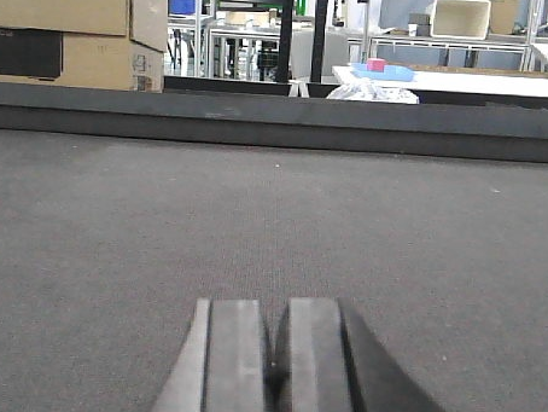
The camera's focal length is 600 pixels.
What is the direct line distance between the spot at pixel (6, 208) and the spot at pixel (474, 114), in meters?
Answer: 0.684 meters
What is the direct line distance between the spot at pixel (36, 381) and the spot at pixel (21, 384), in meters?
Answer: 0.009 meters
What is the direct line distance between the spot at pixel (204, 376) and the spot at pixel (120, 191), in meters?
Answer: 0.636 meters
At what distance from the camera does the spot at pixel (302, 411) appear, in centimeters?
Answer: 8.8 centimeters
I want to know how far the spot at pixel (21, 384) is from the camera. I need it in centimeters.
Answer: 36.4 centimeters
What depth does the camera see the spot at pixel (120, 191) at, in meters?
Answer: 0.706 meters
